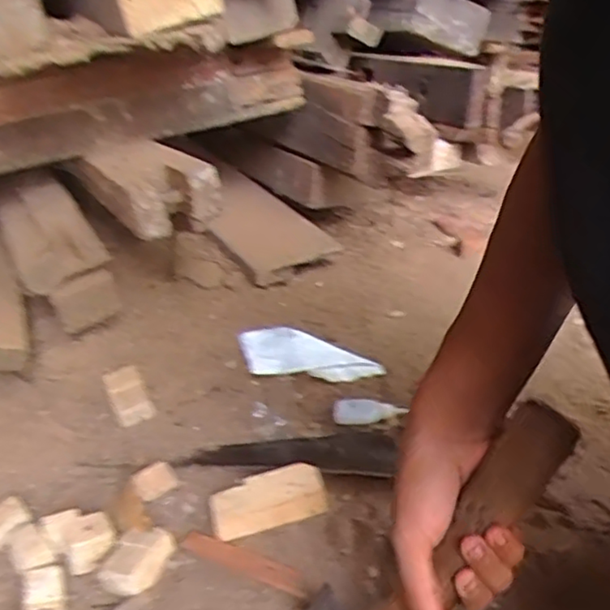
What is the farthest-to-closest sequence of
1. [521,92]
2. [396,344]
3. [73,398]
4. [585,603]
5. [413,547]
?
[521,92]
[396,344]
[73,398]
[585,603]
[413,547]

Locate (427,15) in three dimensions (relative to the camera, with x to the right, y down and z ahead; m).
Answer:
(0.171, -0.403, 0.900)

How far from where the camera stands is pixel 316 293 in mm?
970

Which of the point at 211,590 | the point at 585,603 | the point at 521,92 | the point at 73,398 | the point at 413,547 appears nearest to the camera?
the point at 413,547

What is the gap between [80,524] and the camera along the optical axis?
0.58 metres

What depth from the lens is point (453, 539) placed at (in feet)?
1.24

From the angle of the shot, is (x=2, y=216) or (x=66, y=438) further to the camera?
(x=2, y=216)

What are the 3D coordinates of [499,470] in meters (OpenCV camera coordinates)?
(0.111, 0.095, 0.371)

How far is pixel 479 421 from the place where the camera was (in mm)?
392

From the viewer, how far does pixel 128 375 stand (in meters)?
0.76

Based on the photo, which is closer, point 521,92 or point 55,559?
point 55,559

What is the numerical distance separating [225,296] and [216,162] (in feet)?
0.75

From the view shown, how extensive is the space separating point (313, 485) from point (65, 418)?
303 millimetres

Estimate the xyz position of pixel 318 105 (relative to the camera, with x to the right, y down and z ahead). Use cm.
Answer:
(2.3, -34.2, 110.6)

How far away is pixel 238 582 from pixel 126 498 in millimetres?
139

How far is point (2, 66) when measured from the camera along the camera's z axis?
2.066 feet

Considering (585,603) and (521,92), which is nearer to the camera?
(585,603)

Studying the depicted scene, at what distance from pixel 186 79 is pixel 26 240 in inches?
13.20

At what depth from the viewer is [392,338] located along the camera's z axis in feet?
2.92

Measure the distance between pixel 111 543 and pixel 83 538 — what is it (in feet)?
0.08

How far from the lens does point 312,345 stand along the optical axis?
847 millimetres

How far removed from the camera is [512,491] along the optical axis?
1.184ft

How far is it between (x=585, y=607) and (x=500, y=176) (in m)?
1.09
